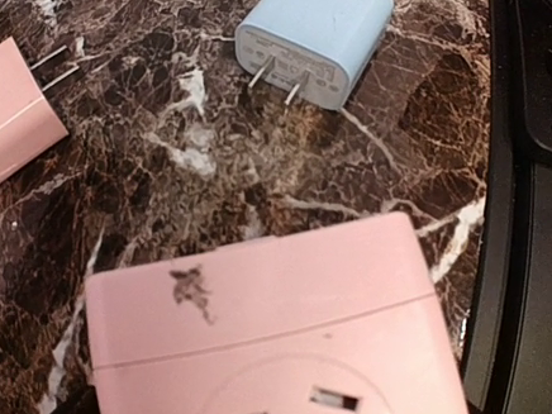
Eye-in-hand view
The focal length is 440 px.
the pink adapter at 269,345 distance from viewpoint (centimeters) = 6.6
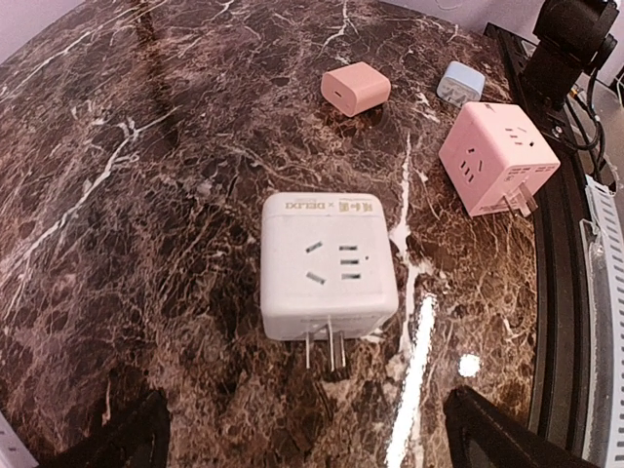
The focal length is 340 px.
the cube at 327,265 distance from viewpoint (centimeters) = 13.3
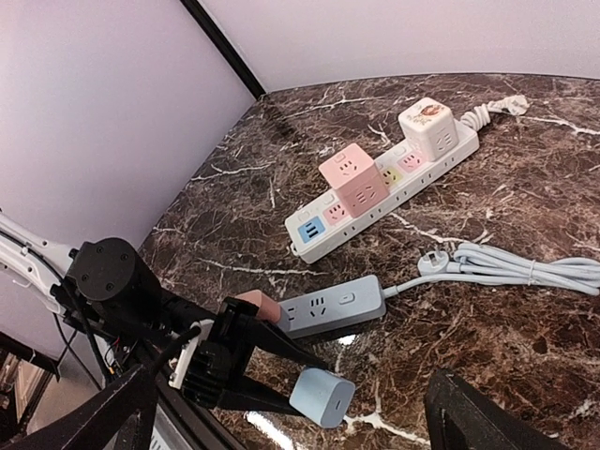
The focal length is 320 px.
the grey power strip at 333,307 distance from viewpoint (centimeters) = 34.8
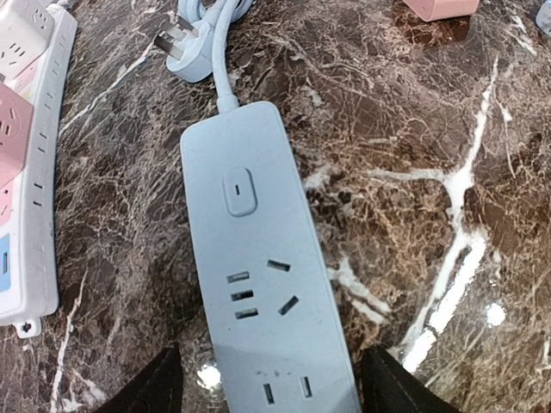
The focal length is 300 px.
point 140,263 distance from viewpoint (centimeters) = 13.7
